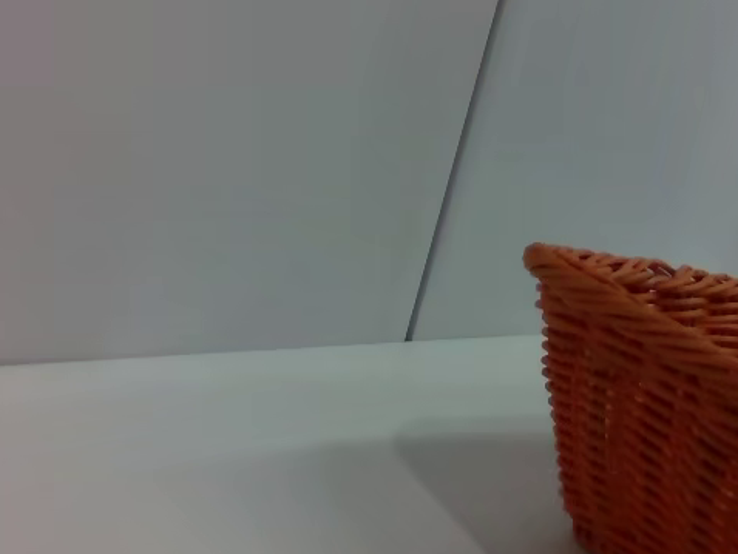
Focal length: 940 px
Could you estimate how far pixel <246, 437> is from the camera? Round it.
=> 43 centimetres.
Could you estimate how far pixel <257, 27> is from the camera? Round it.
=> 42 centimetres.
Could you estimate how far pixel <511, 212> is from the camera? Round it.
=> 55 centimetres.
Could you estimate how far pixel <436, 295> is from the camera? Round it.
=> 55 centimetres.
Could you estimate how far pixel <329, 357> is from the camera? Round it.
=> 52 centimetres.
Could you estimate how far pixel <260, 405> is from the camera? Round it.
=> 46 centimetres.
